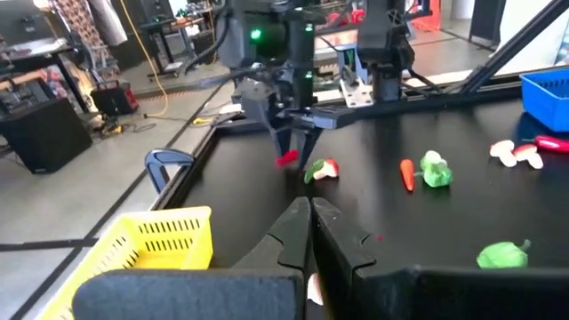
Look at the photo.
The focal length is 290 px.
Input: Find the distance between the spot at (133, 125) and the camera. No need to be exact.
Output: The camera is separated from the spot at (133, 125) by 339 cm.
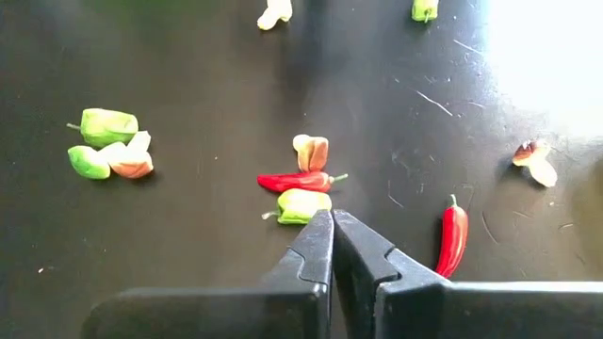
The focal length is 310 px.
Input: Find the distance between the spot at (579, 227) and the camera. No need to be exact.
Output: The camera is separated from the spot at (579, 227) by 23 cm.
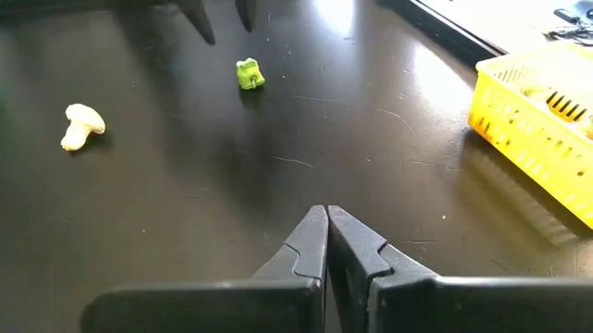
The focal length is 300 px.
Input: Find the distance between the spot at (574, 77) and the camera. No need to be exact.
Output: The camera is separated from the spot at (574, 77) by 26 cm.
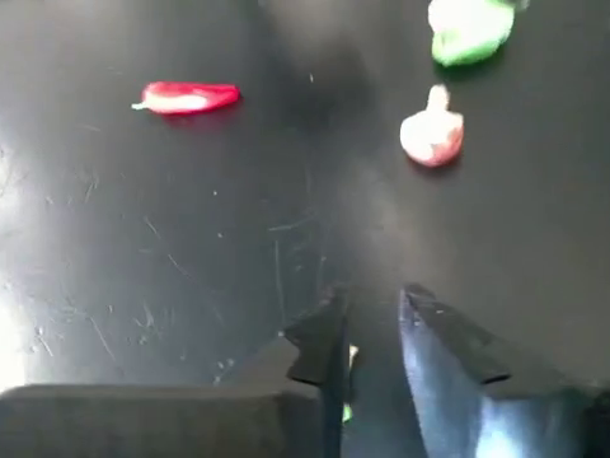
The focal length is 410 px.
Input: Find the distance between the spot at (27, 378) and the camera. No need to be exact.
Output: The camera is separated from the spot at (27, 378) by 21 cm.
